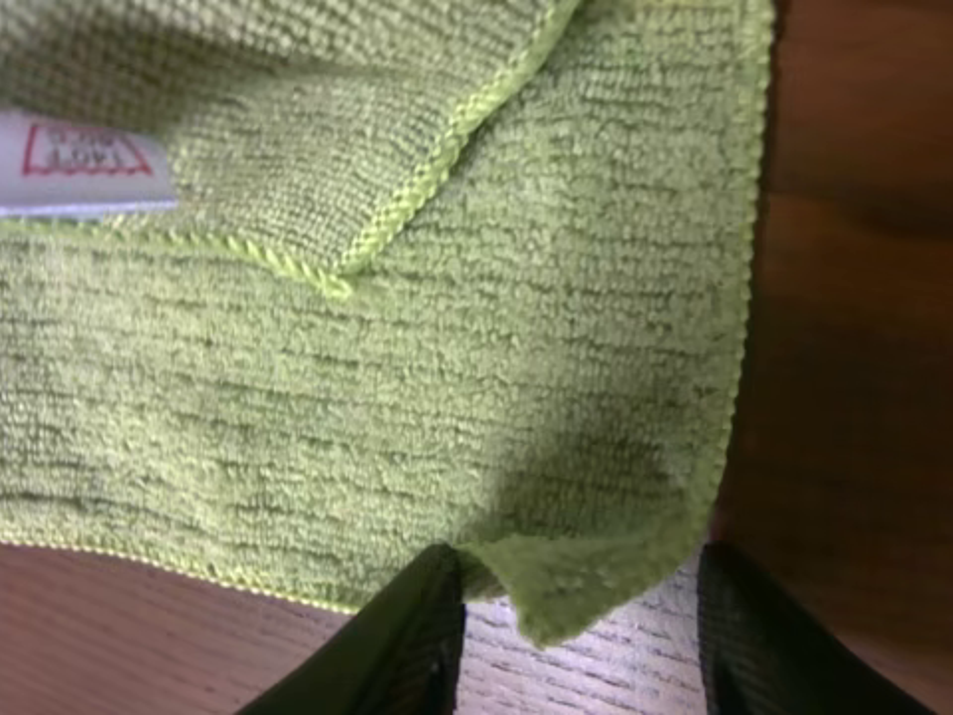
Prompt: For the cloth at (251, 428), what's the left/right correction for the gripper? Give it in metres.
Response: Roughly 0.058 m left.

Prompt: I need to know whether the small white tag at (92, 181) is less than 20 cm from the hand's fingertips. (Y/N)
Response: Y

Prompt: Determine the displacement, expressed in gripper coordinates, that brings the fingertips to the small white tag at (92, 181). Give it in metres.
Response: It's 0.070 m left, 0.055 m up and 0.022 m forward.

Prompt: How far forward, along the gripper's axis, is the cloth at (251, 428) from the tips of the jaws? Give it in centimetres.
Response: 2.7 cm ahead.

